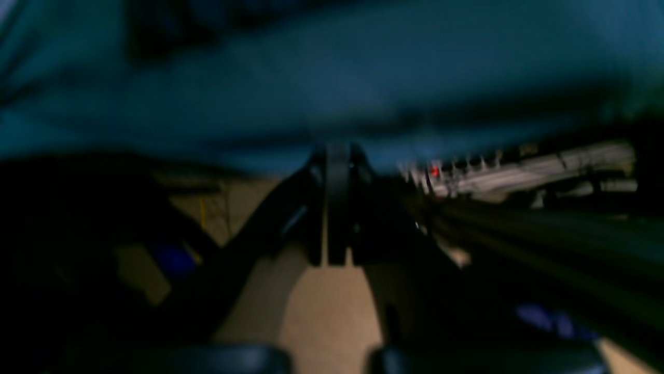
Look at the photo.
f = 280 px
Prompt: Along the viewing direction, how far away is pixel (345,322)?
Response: ~87.0 centimetres

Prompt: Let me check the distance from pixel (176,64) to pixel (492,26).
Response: ~16.7 centimetres

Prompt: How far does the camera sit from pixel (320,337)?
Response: ~88.0 centimetres

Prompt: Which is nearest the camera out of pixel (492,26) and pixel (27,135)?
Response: Pixel (492,26)

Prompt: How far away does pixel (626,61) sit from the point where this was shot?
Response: ~14.5 centimetres

